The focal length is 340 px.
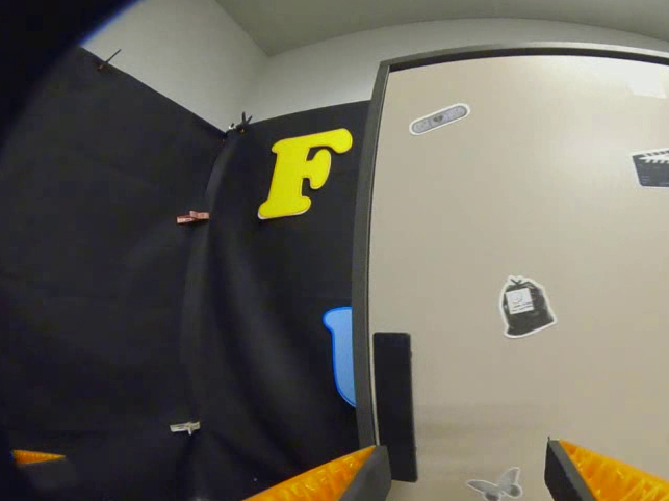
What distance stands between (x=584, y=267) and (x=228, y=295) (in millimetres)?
864

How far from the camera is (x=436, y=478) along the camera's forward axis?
22.4 centimetres

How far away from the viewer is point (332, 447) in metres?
0.742

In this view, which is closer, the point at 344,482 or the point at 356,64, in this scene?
the point at 344,482

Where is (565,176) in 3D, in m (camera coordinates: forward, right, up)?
(0.222, 0.183, 0.079)

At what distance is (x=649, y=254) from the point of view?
0.549ft

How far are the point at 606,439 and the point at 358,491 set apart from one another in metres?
0.217

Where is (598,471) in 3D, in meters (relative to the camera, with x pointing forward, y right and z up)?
(0.062, 0.083, -0.087)

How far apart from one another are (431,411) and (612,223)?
0.775 feet

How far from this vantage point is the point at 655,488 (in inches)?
1.48

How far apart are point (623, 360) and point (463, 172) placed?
0.229m

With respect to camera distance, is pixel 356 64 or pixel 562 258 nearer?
pixel 562 258

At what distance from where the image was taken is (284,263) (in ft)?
2.945

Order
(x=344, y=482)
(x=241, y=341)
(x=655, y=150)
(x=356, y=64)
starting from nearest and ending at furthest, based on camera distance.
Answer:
(x=344, y=482)
(x=655, y=150)
(x=241, y=341)
(x=356, y=64)

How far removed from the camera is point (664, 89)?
0.176m

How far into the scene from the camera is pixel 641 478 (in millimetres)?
46

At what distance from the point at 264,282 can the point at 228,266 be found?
132mm

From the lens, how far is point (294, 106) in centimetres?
113.2

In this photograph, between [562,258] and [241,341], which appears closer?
[562,258]

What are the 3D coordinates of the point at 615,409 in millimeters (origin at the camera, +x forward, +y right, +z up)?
(154, 201, -136)

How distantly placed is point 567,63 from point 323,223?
2.339 feet

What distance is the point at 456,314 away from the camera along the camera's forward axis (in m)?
0.249

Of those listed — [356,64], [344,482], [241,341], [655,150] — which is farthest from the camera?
[356,64]
